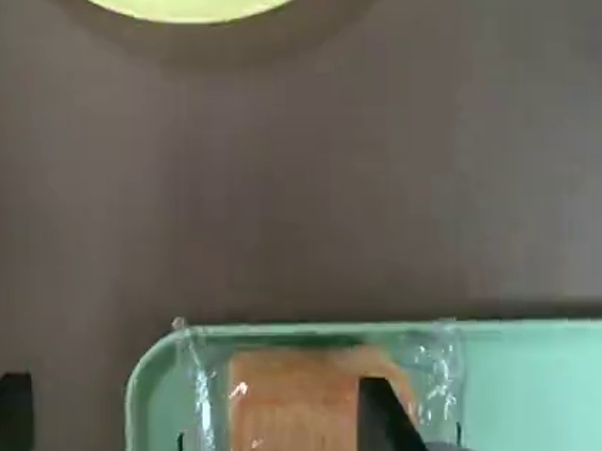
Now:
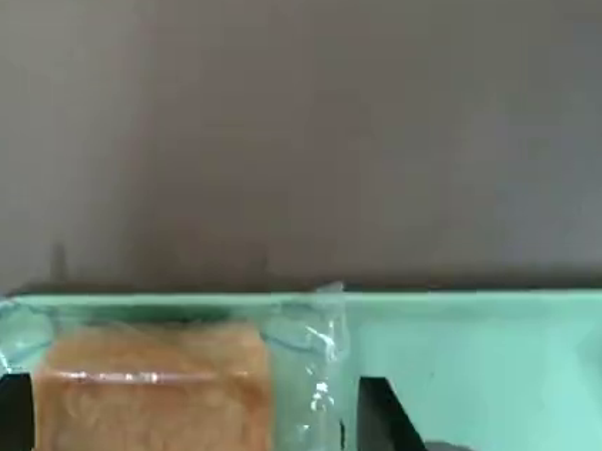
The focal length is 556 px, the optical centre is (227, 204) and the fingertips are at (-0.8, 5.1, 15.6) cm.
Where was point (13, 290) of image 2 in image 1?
[194, 321]
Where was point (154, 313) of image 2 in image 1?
[303, 338]
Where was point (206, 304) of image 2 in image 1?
[345, 332]
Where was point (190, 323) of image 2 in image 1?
[333, 346]
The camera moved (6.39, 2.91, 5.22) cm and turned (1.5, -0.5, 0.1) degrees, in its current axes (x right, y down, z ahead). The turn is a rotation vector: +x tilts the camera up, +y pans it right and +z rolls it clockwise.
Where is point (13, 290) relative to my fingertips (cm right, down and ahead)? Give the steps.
In image 1: (194, 321)
Lens distortion: small
With the camera's turn undone = (194, 321) rotated by (-1.5, 0.5, -0.1) degrees = (199, 336)
Disparity in x = 199 - 13 = 186 px
Pixels from centre = 199 - 227 = -28 px
Depth = (focal length * move right - pixels from centre * move ahead) / disparity = (556 * 6.39 - (-28) * 5.22) / 186 = (3552.84 - (-146.16)) / 186 = 3699 / 186 = 19.9 cm
Right of the camera = (x - centre x) * depth / focal length = (13 - 227) * 19.9 / 556 = -7.7 cm
Down from the camera = (y - centre y) * depth / focal length = (290 - 204) * 19.9 / 556 = 3.1 cm
From the fingertips = (right, down, depth) - fingertips = (-7.7, 3.1, 19.9) - (-0.8, 5.1, 15.6) = (-6.9, -2.0, 4.3) cm
Is that point where the fingertips would close? no
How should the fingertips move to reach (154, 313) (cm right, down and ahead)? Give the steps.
In image 1: (303, 338)
Lens distortion: small
With the camera's turn undone = (303, 338) rotated by (-1.5, 0.5, -0.1) degrees = (309, 354)
Disparity in x = 309 - 154 = 155 px
Pixels from centre = 309 - 227 = 82 px
Depth = (focal length * move right - pixels from centre * move ahead) / disparity = (556 * 6.39 - 82 * 5.22) / 155 = (3552.84 - 428.04) / 155 = 3124.8 / 155 = 20.2 cm
Right of the camera = (x - centre x) * depth / focal length = (154 - 227) * 20.2 / 556 = -2.7 cm
Down from the camera = (y - centre y) * depth / focal length = (313 - 204) * 20.2 / 556 = 4.0 cm
From the fingertips = (right, down, depth) - fingertips = (-2.7, 4.0, 20.2) - (-0.8, 5.1, 15.6) = (-1.9, -1.1, 4.6) cm
Is that point where the fingertips would close? no
